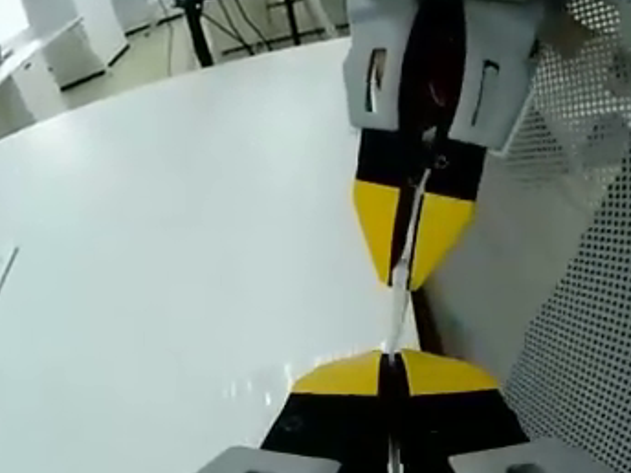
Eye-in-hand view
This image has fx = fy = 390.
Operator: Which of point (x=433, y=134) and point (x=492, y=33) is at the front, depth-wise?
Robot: point (x=492, y=33)
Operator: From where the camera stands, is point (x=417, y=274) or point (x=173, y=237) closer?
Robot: point (x=417, y=274)
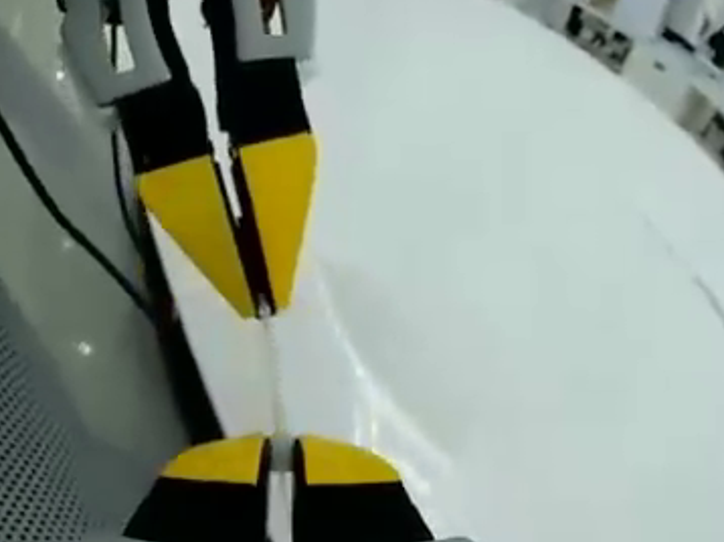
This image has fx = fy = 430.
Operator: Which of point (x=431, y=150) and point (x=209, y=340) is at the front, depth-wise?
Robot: point (x=209, y=340)
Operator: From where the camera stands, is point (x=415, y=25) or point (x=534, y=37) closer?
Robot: point (x=415, y=25)
